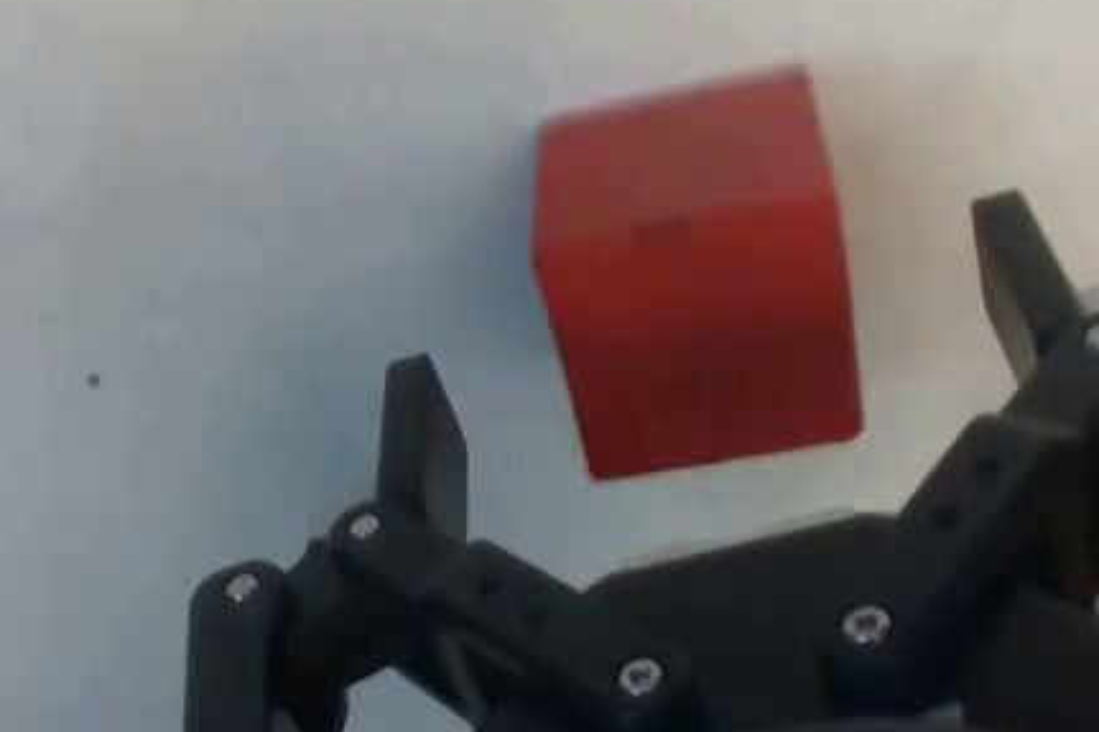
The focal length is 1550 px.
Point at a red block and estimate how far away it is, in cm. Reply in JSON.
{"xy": [697, 269], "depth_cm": 24.7}
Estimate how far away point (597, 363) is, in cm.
25.8
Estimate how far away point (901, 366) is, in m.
0.32
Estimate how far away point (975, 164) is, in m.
0.29
